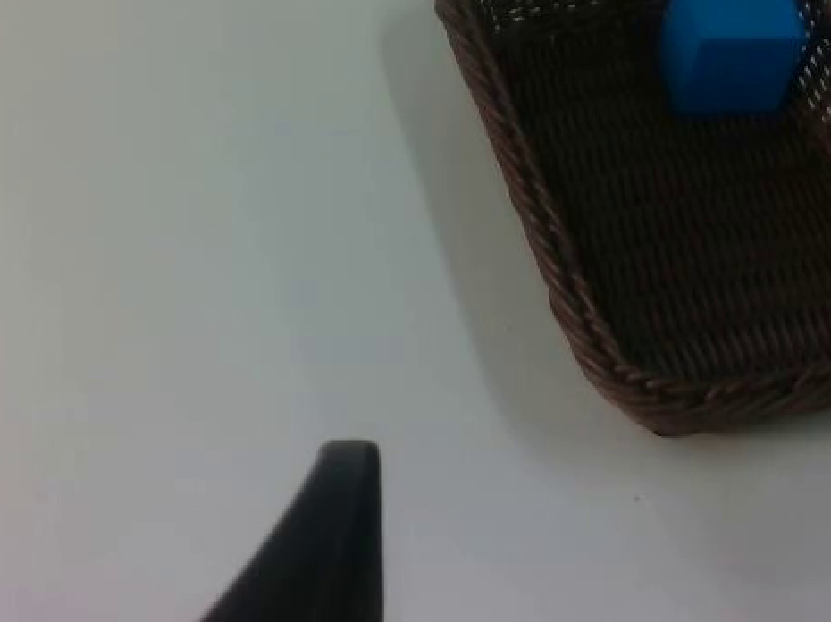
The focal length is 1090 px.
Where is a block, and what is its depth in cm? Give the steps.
Location: (730, 42)
Edge pixels: (662, 41), (805, 41)
Size in pixels = 805 − 662 = 143 px
Physical size ≈ 6.7 cm
Distance = focal length × physical size ÷ size in pixels = 1090 × 6.7 ÷ 143 = 51.1 cm
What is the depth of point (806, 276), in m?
0.48
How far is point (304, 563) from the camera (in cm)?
11.6
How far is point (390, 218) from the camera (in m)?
0.52
